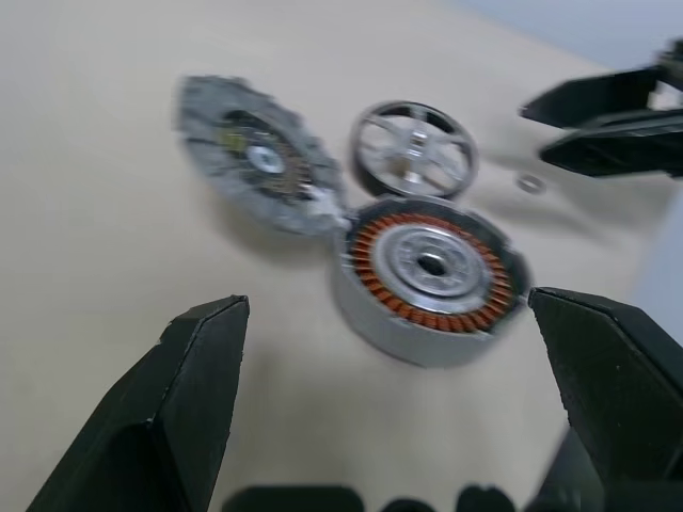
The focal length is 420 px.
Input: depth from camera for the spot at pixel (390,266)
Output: 0.166 m
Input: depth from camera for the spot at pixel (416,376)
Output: 0.164 m
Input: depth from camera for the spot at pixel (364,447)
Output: 0.140 m
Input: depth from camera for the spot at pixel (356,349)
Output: 0.166 m
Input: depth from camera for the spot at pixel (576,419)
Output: 0.083 m
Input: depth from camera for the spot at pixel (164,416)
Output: 0.061 m
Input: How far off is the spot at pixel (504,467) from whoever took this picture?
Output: 0.147 m
